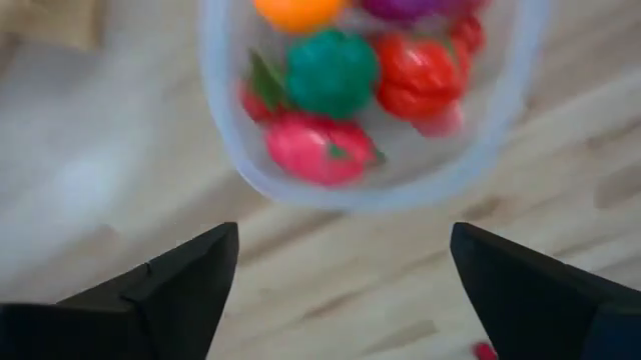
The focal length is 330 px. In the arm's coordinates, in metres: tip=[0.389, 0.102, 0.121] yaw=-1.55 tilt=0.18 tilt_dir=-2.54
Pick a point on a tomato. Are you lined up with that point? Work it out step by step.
Tomato: at (322, 149)
Going straight down, the gripper lands at: (326, 146)
Gap right in the image ≈ -0.003 m
Gap up in the image ≈ -0.001 m
Image right, in the arm's axes = (cos(yaw), sin(yaw)) = (cos(-1.55), sin(-1.55)) = (0.021, -1.000)
Image up, in the arm's axes = (-sin(yaw), cos(yaw)) = (1.000, 0.021)
Move = gap right × image right + gap up × image up = -0.003 × (0.021, -1.000) + (-0.001) × (1.000, 0.021) = (-0.001, 0.003) m
Goal = tip + move = (0.389, 0.102) + (-0.001, 0.003) = (0.388, 0.105) m
Distance to move = √((-0.001)² + 0.003²) = 0.003 m
Lined up (within 0.02 m)? 0.003 < 0.02, so yes
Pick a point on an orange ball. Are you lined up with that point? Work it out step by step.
Orange ball: at (298, 16)
Going straight down, the gripper lands at: (326, 146)
Gap right in the image ≈ -0.013 m
Gap up in the image ≈ 0.066 m
Image right, in the arm's axes = (cos(yaw), sin(yaw)) = (cos(-1.55), sin(-1.55)) = (0.021, -1.000)
Image up, in the arm's axes = (-sin(yaw), cos(yaw)) = (1.000, 0.021)
Move = gap right × image right + gap up × image up = -0.013 × (0.021, -1.000) + 0.066 × (1.000, 0.021) = (0.066, 0.014) m
Goal = tip + move = (0.389, 0.102) + (0.066, 0.014) = (0.455, 0.116) m
Distance to move = √(0.066² + 0.014²) = 0.067 m
Lined up (within 0.02 m)? 0.067 ≥ 0.02, so no
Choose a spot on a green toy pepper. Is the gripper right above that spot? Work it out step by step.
Green toy pepper: at (333, 61)
Going straight down, the gripper lands at: (326, 146)
Gap right in the image ≈ 0.003 m
Gap up in the image ≈ 0.047 m
Image right, in the arm's axes = (cos(yaw), sin(yaw)) = (cos(-1.55), sin(-1.55)) = (0.021, -1.000)
Image up, in the arm's axes = (-sin(yaw), cos(yaw)) = (1.000, 0.021)
Move = gap right × image right + gap up × image up = 0.003 × (0.021, -1.000) + 0.047 × (1.000, 0.021) = (0.047, -0.002) m
Goal = tip + move = (0.389, 0.102) + (0.047, -0.002) = (0.436, 0.100) m
Distance to move = √(0.047² + (-0.002)²) = 0.047 m
Lined up (within 0.02 m)? 0.047 ≥ 0.02, so no
